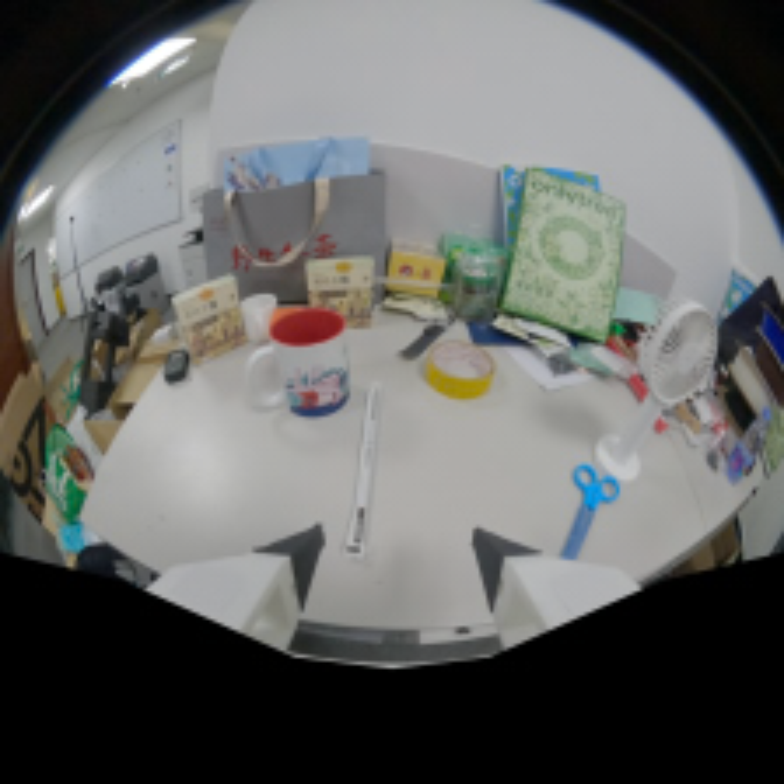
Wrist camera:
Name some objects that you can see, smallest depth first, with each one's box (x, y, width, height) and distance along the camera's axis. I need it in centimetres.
1. white ruler: [343, 382, 39, 178], 21.4 cm
2. blue scissors: [560, 466, 60, 94], 24.9 cm
3. white mug: [245, 308, 105, 108], 28.3 cm
4. beige small box: [172, 276, 73, 88], 36.8 cm
5. yellow tape roll: [427, 340, 67, 59], 39.7 cm
6. white mug: [242, 294, 34, 49], 40.1 cm
7. gray paper bag: [203, 172, 185, 132], 40.1 cm
8. beige small box: [304, 256, 70, 73], 42.1 cm
9. green book: [500, 168, 126, 175], 42.6 cm
10. green plastic container: [452, 252, 52, 70], 45.1 cm
11. yellow box: [385, 245, 59, 53], 48.1 cm

